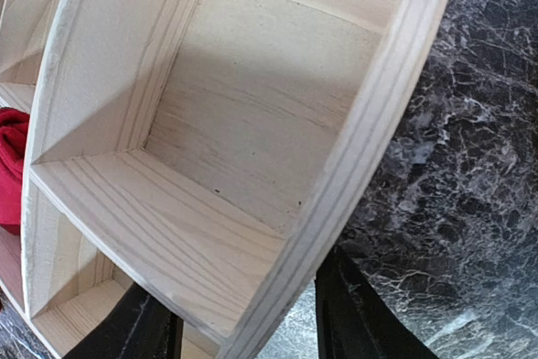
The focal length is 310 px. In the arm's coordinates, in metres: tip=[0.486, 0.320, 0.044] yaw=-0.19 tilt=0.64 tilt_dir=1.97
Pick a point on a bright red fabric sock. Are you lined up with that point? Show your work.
Bright red fabric sock: at (2, 176)
Where the gripper would land, going straight down: (252, 265)
Error right in the image ≈ -0.088 m
Error up in the image ≈ 0.021 m
Image right, in the arm's axes = (cos(yaw), sin(yaw)) = (cos(-0.19), sin(-0.19)) = (0.982, -0.189)
Image up, in the arm's axes = (-sin(yaw), cos(yaw)) = (0.189, 0.982)
Move = error right × image right + error up × image up = -0.088 × (0.982, -0.189) + 0.021 × (0.189, 0.982) = (-0.082, 0.037) m
Goal = tip + move = (0.486, 0.320) + (-0.082, 0.037) = (0.404, 0.357) m
Length of the move = √((-0.082)² + 0.037²) = 0.090 m
Lined up (within 0.02 m)? 0.090 ≥ 0.02, so no
